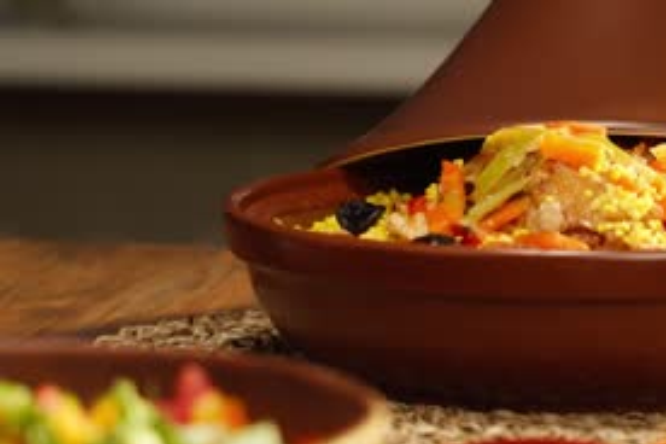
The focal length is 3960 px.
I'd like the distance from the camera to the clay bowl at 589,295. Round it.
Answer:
1.5 meters
